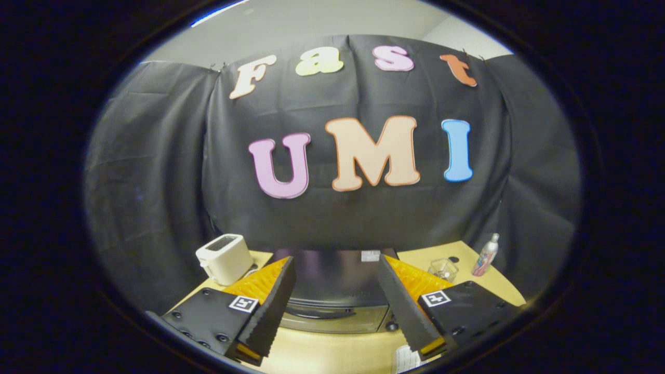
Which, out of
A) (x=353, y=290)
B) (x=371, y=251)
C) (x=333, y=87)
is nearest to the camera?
(x=353, y=290)

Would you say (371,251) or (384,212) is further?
(384,212)

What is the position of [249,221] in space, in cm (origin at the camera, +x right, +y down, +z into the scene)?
(-44.4, 16.2, 78.0)

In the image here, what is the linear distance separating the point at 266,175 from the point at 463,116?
3.248 ft

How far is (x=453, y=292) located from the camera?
61 mm

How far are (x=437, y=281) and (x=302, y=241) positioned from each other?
742 millimetres

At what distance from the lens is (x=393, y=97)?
1.915 ft

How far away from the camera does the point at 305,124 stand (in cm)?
64.7

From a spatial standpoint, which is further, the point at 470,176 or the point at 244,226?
the point at 244,226

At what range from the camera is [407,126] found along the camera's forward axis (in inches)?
23.46

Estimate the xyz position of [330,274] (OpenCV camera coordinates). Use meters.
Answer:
(-0.013, 0.198, 0.328)

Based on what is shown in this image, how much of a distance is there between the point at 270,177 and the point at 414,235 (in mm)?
718

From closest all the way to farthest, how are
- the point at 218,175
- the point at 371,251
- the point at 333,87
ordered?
1. the point at 371,251
2. the point at 333,87
3. the point at 218,175

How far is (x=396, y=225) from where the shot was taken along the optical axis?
69.7 cm

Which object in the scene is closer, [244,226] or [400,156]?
[400,156]

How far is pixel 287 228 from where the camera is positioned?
76.2 cm

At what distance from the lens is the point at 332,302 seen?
23.8 cm

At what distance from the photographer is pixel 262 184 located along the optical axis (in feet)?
2.400

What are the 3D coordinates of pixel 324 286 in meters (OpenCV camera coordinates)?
(-0.023, 0.208, 0.288)

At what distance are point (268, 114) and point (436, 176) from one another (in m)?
0.808

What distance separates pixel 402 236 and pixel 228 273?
2.391 ft

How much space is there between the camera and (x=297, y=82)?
2.015 ft

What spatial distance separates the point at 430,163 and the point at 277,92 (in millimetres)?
780
